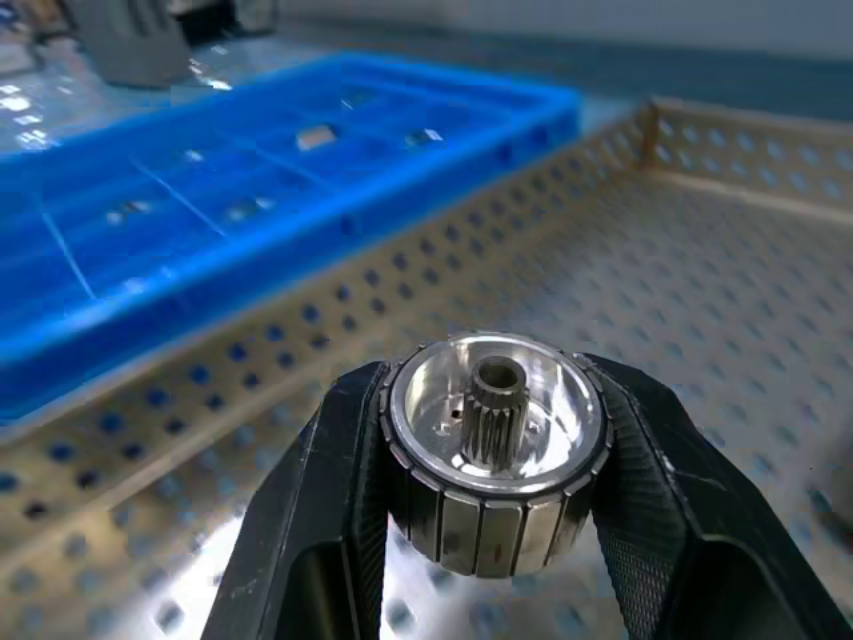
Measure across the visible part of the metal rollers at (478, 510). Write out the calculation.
Actual size ≈ 2.8 cm
Endpoints: (393, 488), (575, 535)
Apparent size = √((575 - 393)² + (535 - 488)²) = 188 px
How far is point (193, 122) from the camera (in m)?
0.352
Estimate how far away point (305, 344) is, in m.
0.199
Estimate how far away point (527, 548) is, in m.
0.074
